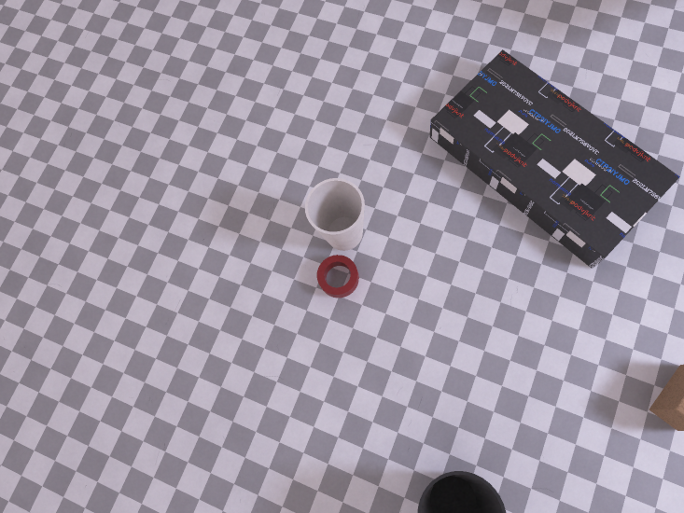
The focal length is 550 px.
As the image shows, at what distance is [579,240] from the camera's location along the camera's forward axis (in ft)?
2.02

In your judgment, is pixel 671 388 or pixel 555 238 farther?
pixel 555 238

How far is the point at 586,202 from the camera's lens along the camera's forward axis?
0.62 m

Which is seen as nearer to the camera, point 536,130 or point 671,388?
point 671,388

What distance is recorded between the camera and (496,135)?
65.5cm

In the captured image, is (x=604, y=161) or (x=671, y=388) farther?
(x=604, y=161)

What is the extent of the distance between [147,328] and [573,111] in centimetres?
58.1

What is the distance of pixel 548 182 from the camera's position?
0.63 meters

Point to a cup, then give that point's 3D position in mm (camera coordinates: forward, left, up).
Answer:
[337,213], at (683, 6, 54)

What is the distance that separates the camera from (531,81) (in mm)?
669

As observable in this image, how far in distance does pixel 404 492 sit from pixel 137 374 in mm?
345

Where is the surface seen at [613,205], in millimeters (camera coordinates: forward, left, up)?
(615, -305, 57)

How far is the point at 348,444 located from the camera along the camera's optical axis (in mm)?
624

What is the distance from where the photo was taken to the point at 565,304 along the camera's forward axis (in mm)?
638

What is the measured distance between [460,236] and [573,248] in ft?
0.43

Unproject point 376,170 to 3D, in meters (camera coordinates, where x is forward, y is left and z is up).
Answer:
(0.712, -0.045, 0.112)

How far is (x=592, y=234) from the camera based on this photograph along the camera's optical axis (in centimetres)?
60.9

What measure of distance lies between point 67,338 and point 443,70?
60.0 centimetres
